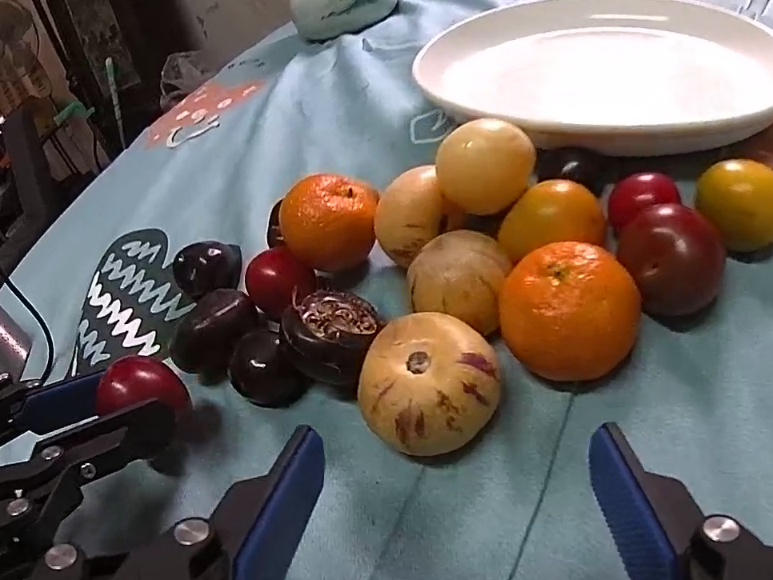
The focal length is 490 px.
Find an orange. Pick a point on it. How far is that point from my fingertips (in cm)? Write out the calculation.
Where the fingertips would meet: at (462, 442), depth ~ 12.9 cm
Orange: at (569, 302), depth ~ 14.5 cm
Ahead = object depth - fingertip depth = 14.5 - 12.9 = 1.6 cm
Right of the fingertips ~ 3.2 cm
Down from the fingertips ~ -3.8 cm
Distance = sqrt(ahead**2 + right**2 + down**2) = sqrt(1.6**2 + 3.2**2 + (-3.8)**2) = 5.2 cm
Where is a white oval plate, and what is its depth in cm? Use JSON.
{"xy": [618, 74], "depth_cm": 29.4}
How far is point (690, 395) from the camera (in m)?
0.147
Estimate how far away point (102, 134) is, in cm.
146.3
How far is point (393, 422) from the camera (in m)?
0.140
